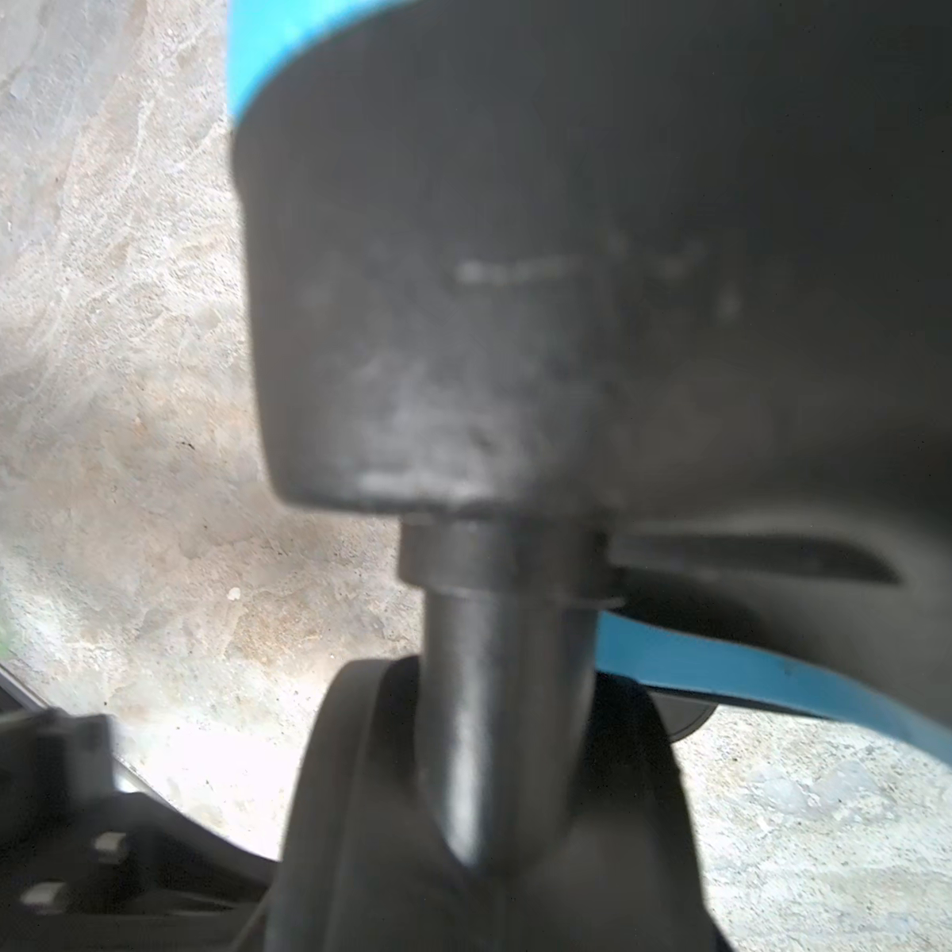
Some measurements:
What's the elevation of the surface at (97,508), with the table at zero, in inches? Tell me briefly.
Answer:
Its height is 0.0 inches.
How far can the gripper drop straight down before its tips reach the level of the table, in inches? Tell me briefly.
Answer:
I'd estimate 6.4 inches.
